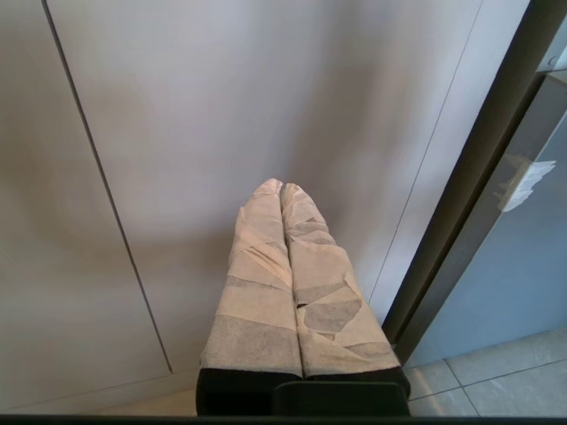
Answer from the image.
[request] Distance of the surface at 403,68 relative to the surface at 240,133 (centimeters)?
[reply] 21 centimeters or so.
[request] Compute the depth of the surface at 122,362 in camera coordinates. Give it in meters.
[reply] About 0.75 meters.
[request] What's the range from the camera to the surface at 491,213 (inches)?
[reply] Close to 25 inches.
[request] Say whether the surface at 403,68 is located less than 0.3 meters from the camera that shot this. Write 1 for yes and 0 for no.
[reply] 0
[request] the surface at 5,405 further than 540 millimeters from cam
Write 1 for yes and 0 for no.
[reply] 1
